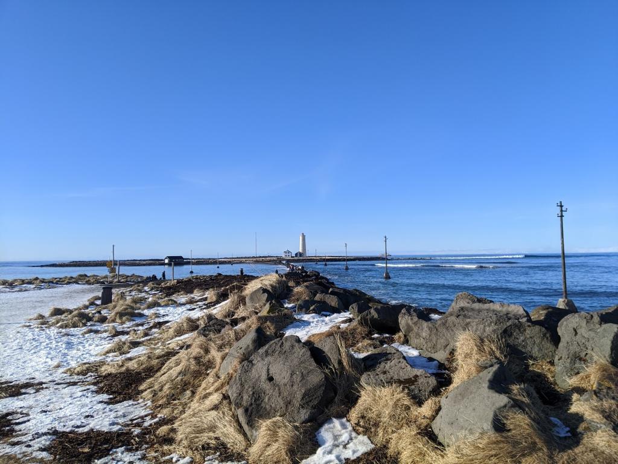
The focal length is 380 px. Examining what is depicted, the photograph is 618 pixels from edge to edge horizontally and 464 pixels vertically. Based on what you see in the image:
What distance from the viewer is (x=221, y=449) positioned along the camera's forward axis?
5.48 meters

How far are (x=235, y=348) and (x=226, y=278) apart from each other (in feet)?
77.1

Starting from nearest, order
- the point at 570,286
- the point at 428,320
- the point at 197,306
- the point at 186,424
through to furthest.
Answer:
the point at 186,424, the point at 428,320, the point at 197,306, the point at 570,286

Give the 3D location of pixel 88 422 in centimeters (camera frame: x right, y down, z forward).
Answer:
(-395, 339, 673)

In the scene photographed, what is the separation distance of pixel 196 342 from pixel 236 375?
3.29 meters

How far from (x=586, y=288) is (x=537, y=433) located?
145 ft

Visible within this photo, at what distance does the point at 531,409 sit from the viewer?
170 inches

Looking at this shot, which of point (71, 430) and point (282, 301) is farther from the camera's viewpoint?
point (282, 301)

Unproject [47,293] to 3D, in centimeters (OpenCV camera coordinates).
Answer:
(-2289, 541, 3294)

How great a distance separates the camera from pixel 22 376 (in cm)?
975

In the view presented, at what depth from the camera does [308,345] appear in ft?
22.4

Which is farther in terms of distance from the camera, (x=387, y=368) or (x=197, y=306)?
(x=197, y=306)

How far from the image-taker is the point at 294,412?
5699mm

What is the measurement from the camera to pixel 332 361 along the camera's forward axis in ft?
21.2

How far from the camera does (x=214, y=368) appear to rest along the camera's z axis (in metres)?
8.17

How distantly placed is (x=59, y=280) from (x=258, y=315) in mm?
48321

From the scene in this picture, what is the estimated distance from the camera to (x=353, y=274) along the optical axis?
65625mm

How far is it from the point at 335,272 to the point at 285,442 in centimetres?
6807

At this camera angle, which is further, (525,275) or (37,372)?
(525,275)

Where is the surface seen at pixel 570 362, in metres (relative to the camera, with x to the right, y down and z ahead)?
(3.80, 1.90, 5.48)

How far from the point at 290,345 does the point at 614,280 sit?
56147 millimetres

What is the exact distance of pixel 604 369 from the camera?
15.8ft

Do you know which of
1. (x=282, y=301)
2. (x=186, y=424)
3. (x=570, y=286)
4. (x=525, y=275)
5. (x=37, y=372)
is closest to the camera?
(x=186, y=424)
